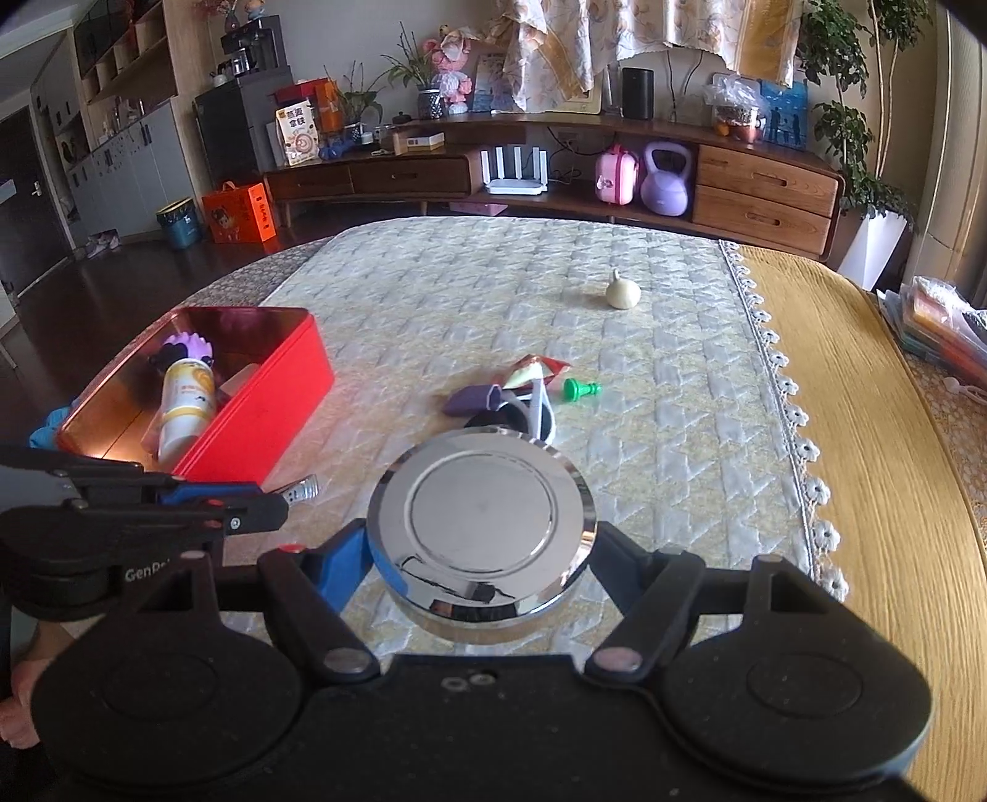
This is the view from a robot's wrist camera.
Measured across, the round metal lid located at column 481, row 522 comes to 2.2 inches.
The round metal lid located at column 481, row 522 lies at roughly 4.4 inches from the camera.
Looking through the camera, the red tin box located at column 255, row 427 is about 10.6 inches away.
